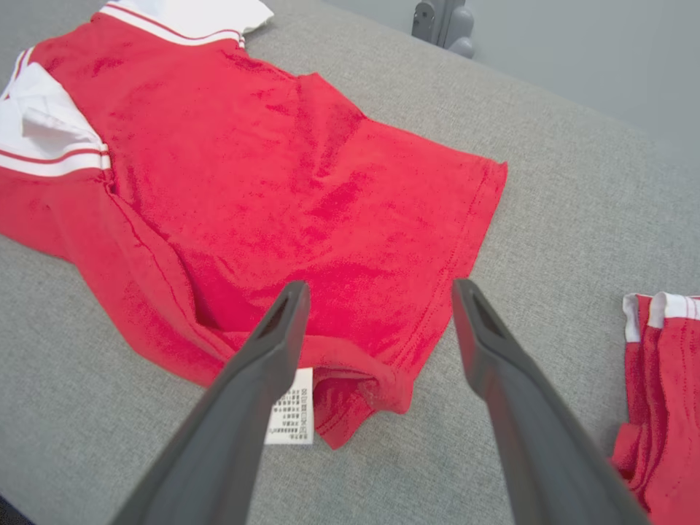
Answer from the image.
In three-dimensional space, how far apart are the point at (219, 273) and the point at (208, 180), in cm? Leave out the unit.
8.1
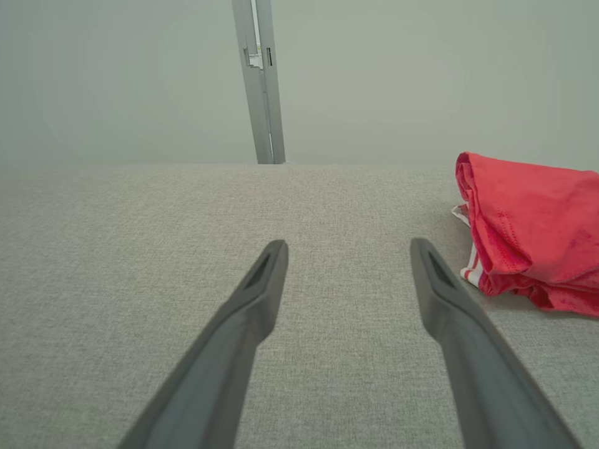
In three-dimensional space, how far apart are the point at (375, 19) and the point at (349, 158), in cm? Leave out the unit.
30.4
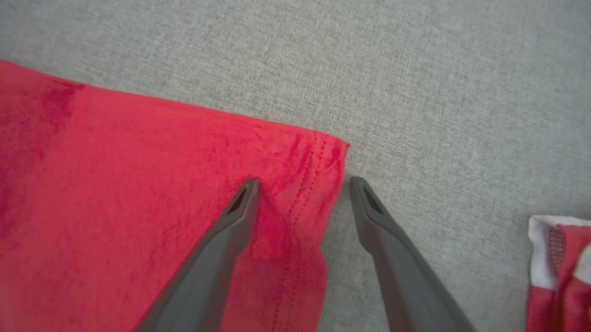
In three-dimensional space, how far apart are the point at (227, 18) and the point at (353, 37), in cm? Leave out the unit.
6.3
